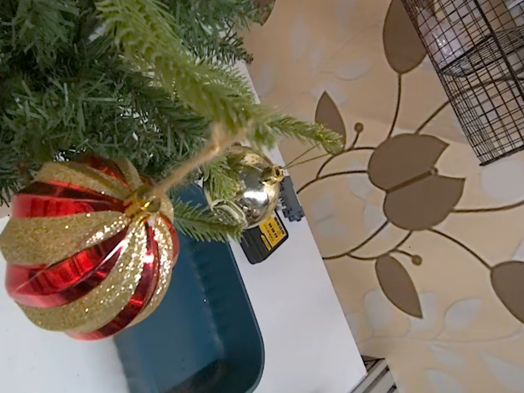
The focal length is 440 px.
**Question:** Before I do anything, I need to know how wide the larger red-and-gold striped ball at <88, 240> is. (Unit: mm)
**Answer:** About 67 millimetres

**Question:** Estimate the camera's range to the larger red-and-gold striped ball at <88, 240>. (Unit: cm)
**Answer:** About 16.4 centimetres

